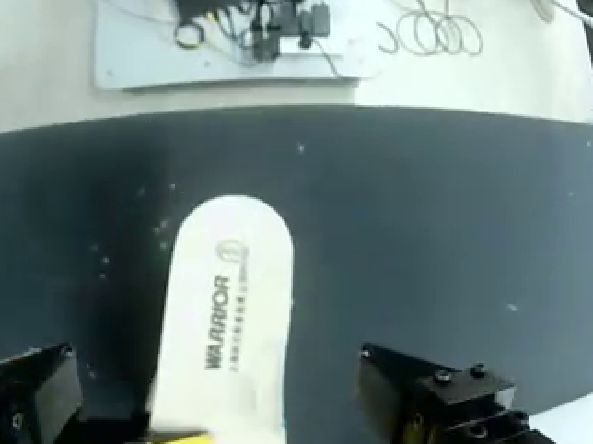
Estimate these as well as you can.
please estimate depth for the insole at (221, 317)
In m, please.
0.200

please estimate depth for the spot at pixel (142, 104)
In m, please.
1.018

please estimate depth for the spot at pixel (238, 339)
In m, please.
0.200

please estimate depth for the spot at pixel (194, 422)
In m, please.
0.190

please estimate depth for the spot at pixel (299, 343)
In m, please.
0.378

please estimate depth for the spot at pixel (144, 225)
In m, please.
0.349

